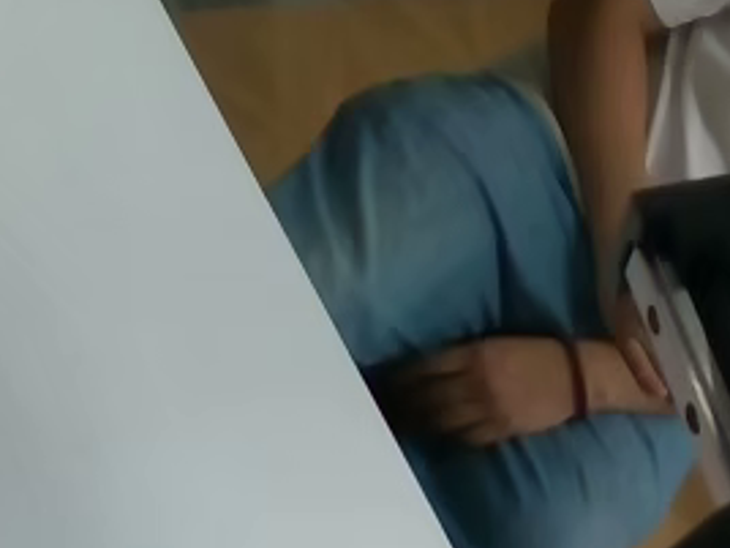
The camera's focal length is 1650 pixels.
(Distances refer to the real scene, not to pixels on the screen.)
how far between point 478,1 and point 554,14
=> approx 4.9 feet
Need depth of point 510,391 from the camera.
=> Somewhere near 4.2 feet.
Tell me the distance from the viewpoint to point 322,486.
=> Point 322,486 sits about 2.2 feet away.
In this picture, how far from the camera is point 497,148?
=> About 4.4 feet.
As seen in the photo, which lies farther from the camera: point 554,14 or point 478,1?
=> Point 478,1 is the farther one.
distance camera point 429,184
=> 4.3 feet.
